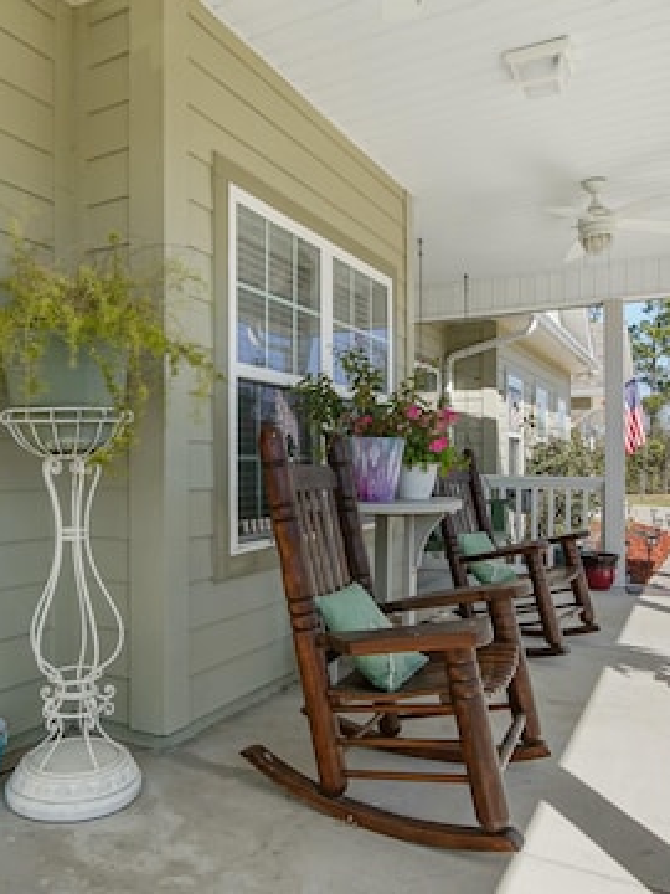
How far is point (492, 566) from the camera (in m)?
4.32
